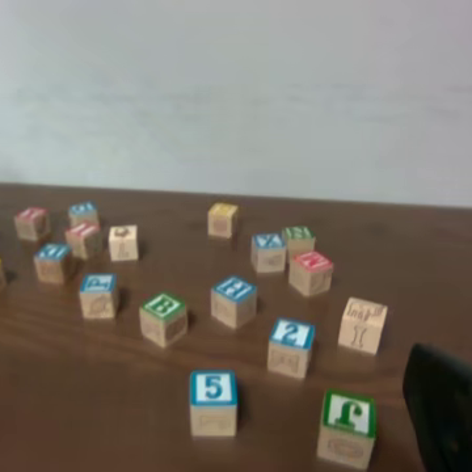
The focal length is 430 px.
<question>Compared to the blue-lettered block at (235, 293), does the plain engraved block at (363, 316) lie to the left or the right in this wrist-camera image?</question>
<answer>right</answer>
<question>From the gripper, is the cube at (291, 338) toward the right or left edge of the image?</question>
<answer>right</answer>
